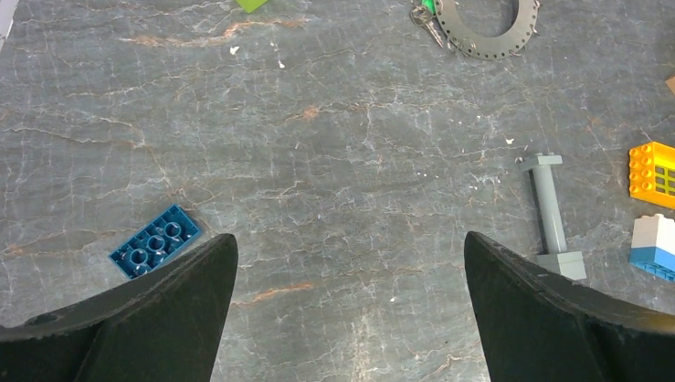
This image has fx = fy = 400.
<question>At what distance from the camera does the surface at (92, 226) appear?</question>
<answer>Roughly 333 millimetres</answer>
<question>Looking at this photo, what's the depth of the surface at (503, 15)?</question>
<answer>Roughly 482 millimetres</answer>
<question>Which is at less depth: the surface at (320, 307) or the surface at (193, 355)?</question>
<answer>The surface at (193, 355)</answer>
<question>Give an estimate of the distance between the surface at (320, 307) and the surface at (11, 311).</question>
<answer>Roughly 240 millimetres</answer>
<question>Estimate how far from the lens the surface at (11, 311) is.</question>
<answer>Roughly 310 millimetres</answer>
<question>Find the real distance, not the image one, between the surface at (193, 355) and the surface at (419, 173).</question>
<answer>Roughly 333 millimetres</answer>
